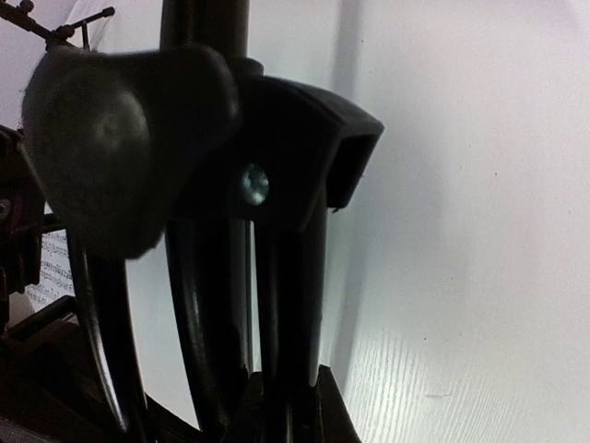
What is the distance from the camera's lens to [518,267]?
0.18 m

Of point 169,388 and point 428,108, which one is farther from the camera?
point 169,388

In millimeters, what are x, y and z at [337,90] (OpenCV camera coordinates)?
(40, -108, 244)

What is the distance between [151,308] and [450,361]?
0.27m

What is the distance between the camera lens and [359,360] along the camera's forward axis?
212mm

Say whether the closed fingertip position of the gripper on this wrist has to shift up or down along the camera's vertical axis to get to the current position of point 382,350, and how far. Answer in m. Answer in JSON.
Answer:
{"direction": "down", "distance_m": 0.039}

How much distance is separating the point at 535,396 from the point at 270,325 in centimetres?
23.6

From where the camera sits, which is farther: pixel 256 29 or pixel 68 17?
pixel 68 17

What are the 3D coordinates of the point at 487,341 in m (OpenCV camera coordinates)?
(0.140, 0.084, 0.182)

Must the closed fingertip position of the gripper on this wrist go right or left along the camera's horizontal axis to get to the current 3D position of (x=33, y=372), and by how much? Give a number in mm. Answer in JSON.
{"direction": "left", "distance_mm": 84}

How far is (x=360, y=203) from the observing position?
8.94 inches

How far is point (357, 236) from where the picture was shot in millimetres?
225

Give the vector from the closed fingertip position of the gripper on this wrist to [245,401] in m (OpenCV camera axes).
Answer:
(-0.010, -0.006, -0.021)

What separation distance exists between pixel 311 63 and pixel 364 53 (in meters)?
0.05

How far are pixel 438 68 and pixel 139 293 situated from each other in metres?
0.34

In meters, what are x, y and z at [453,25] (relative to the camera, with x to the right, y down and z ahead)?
(0.144, -0.172, 0.214)

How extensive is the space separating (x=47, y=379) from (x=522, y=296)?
26.5 cm

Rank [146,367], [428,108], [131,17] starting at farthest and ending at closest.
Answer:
[131,17]
[146,367]
[428,108]

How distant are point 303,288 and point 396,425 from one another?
208 millimetres

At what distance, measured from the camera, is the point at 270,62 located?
0.27m

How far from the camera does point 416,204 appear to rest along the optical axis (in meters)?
0.21

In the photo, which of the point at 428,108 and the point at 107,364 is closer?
the point at 107,364

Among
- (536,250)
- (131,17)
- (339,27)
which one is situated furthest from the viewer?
(131,17)

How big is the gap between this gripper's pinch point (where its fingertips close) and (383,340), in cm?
13.8

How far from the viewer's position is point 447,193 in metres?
0.21

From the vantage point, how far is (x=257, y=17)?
28.4 cm

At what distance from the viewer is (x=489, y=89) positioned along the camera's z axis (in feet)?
0.66
